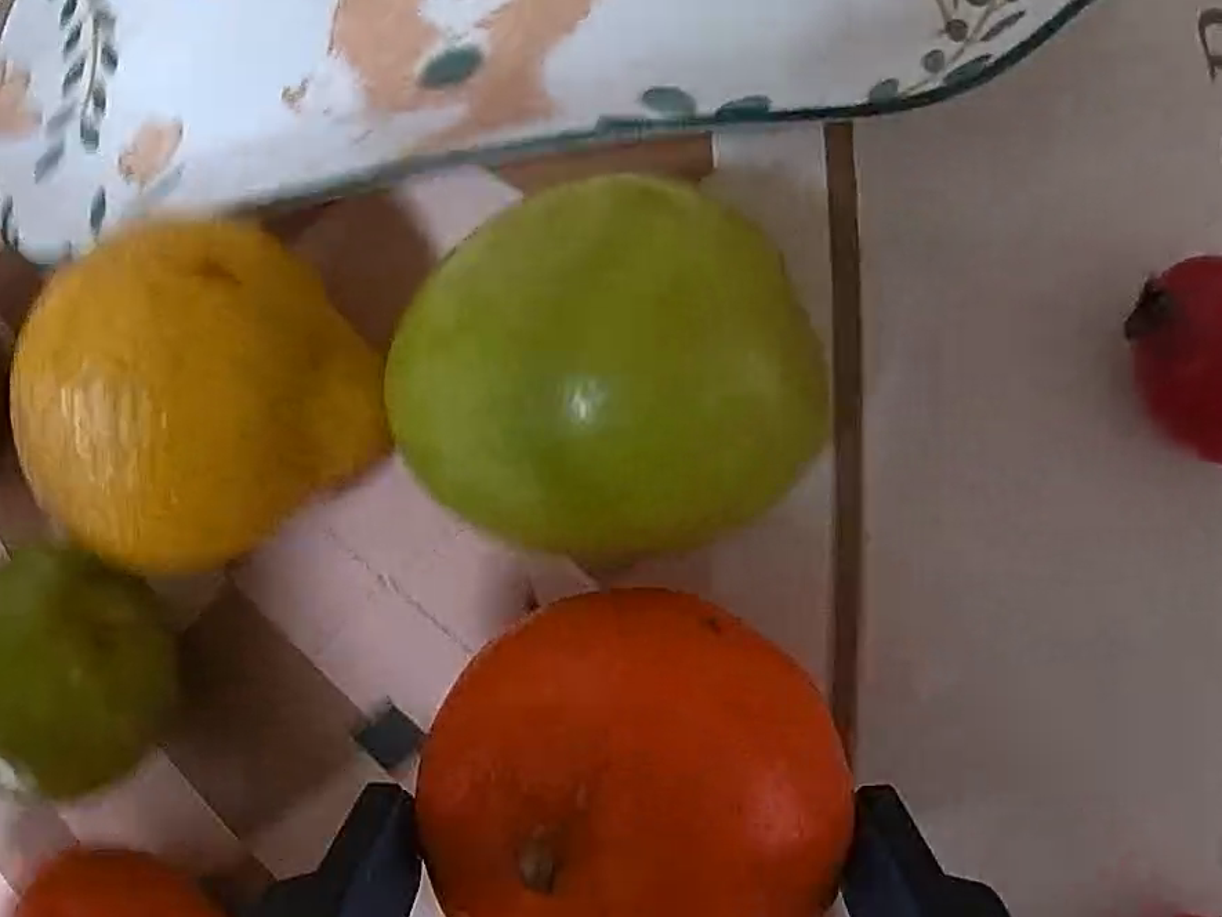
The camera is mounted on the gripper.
> Cutting the photo along a vertical line between the lemon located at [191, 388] and the green apple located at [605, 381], which half, left or right, would the lemon end up in?
left
> If the green apple tows the lemon behind it, which way is the pair heading in the image, right or left?
right
